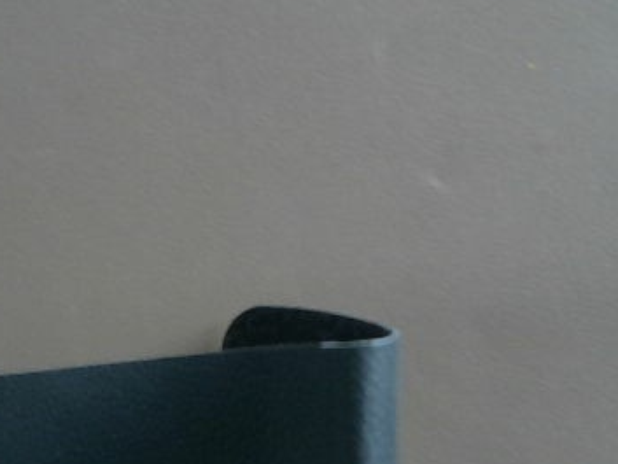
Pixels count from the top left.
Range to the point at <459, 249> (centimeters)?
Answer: I'd estimate 16.9 centimeters.
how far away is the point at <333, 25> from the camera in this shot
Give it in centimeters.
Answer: That's 17.3 centimeters.
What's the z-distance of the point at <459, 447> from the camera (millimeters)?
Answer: Approximately 167 millimeters.
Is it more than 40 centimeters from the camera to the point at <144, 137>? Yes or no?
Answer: No
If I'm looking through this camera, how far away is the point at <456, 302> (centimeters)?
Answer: 16.8 centimeters from the camera.
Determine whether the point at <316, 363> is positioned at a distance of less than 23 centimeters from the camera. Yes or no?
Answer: Yes
